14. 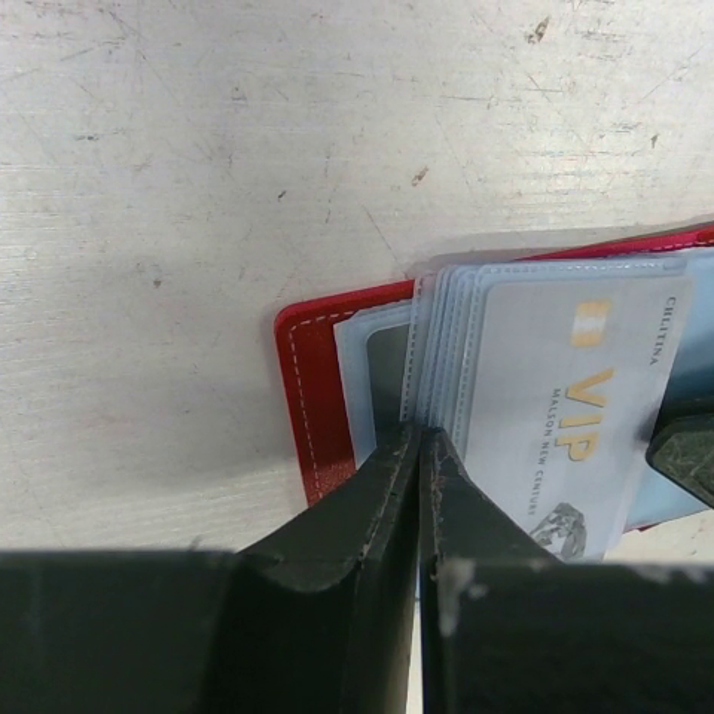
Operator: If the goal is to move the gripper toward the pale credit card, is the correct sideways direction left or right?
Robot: Right.
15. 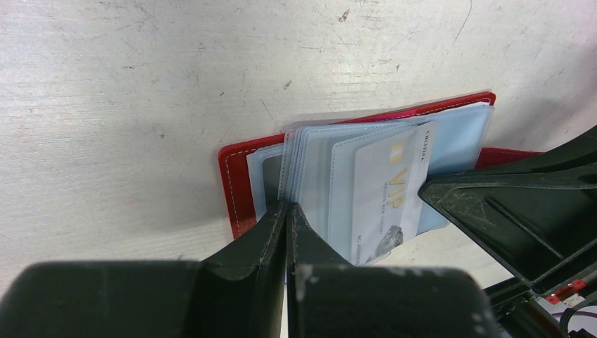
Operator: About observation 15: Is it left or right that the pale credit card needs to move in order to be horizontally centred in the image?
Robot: Left.
